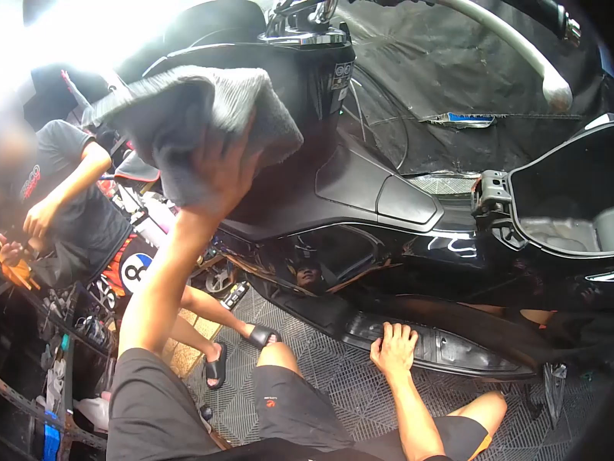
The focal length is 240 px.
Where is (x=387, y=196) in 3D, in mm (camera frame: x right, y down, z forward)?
(166, -70, 464)

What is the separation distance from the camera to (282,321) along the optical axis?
1193 mm

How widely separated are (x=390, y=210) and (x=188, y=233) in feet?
1.196

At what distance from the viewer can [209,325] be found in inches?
56.30

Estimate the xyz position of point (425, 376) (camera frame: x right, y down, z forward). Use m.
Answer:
(0.437, 0.519, 0.645)

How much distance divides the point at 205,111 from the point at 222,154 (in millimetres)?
93

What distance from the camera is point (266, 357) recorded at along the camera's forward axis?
0.643 meters

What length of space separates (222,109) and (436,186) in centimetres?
145.4

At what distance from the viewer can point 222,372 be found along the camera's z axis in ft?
3.365

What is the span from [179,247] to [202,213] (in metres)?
0.057

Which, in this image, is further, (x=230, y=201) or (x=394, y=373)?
(x=394, y=373)

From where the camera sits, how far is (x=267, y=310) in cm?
127.3

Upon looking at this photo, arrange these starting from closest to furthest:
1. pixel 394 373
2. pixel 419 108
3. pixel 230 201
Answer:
pixel 230 201 < pixel 394 373 < pixel 419 108

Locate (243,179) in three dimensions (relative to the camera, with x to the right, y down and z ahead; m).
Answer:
(-0.082, -0.067, 0.293)

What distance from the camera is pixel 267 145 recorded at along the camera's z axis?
0.273 meters

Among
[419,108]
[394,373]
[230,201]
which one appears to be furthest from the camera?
[419,108]

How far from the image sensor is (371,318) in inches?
24.84

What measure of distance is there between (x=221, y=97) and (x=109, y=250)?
0.762m

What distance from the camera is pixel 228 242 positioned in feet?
2.116

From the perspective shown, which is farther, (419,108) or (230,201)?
(419,108)

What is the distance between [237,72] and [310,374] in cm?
105.1

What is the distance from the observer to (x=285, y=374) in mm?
576
